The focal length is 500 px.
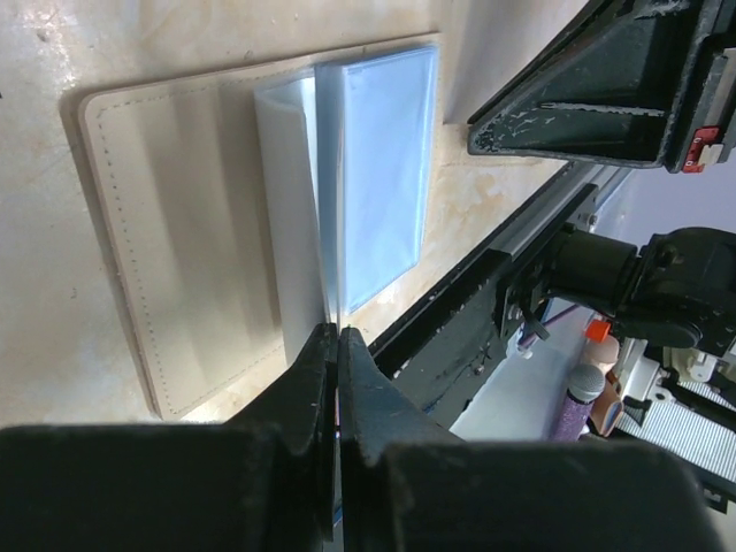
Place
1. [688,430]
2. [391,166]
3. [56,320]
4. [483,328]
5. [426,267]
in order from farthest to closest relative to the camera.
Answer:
[688,430] > [483,328] > [426,267] > [391,166] > [56,320]

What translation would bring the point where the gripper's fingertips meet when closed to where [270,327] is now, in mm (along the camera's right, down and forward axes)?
(-28, 0, 41)

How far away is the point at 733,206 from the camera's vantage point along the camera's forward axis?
2.077 feet

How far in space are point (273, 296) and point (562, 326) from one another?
525 mm

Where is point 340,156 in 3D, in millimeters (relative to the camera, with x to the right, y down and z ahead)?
(-9, -39, 163)

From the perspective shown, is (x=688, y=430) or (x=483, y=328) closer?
(x=483, y=328)

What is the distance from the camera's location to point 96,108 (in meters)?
0.111

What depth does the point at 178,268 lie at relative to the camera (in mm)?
146

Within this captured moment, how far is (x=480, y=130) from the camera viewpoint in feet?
0.763

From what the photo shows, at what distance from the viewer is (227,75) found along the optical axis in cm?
13.6

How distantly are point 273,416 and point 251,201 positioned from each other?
0.314 ft

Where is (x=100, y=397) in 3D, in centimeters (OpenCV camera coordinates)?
(-7.8, 3.5, 13.9)

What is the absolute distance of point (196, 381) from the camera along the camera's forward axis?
0.548ft

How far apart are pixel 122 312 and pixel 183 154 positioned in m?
0.047

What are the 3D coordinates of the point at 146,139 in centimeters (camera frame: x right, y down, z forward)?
(-5.7, -3.5, 12.4)

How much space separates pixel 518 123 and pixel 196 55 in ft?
0.496

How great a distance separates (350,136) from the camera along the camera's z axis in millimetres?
166

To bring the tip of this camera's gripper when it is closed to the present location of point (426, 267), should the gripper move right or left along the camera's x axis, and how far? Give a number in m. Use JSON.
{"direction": "right", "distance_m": 0.042}

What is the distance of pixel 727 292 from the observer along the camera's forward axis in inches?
13.88

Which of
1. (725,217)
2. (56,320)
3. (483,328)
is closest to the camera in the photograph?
(56,320)

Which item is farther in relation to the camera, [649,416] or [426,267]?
[649,416]

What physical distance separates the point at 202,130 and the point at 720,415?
1.430 meters

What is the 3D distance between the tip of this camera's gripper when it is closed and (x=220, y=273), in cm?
4.5

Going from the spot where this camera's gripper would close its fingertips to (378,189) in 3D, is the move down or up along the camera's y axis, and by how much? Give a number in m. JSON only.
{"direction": "up", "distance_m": 0.052}

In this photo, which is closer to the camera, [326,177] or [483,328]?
[326,177]

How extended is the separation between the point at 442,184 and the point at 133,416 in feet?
0.596

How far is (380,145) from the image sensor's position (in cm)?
18.1
